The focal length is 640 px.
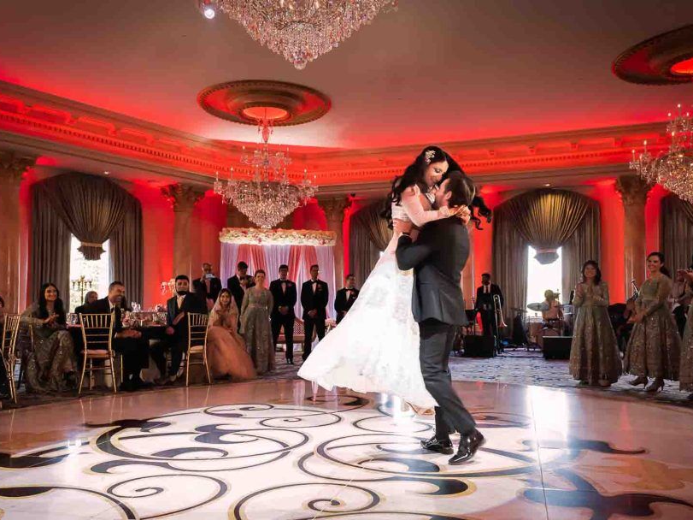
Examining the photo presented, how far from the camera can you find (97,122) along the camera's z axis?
973 cm

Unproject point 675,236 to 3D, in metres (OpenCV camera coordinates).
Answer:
(6.27, -0.45, 12.29)

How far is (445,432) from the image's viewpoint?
11.1 ft

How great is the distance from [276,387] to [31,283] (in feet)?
20.0

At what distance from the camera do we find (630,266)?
1159 cm

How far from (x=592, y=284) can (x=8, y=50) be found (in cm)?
699

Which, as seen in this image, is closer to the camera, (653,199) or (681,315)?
(681,315)

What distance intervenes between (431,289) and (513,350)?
994cm

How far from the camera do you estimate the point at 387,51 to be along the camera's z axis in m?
7.33

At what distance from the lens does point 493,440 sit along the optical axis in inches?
148

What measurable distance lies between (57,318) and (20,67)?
3.35m

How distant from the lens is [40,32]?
6.82 metres

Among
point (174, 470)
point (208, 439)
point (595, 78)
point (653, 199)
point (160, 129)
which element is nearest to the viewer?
point (174, 470)

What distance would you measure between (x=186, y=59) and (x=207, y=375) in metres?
3.70

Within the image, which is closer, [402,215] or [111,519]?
[111,519]

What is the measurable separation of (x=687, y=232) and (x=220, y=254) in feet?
30.4

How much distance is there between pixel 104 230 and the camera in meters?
11.5

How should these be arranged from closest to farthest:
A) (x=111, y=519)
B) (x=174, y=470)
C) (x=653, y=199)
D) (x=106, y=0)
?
(x=111, y=519)
(x=174, y=470)
(x=106, y=0)
(x=653, y=199)

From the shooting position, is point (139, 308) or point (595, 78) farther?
point (139, 308)

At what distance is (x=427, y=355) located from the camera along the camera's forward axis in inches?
127

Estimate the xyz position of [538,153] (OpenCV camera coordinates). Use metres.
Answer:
(3.47, -1.92, 11.61)

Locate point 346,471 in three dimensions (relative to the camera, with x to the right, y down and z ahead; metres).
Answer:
(0.00, 0.99, 2.99)

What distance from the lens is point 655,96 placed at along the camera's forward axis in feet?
29.5
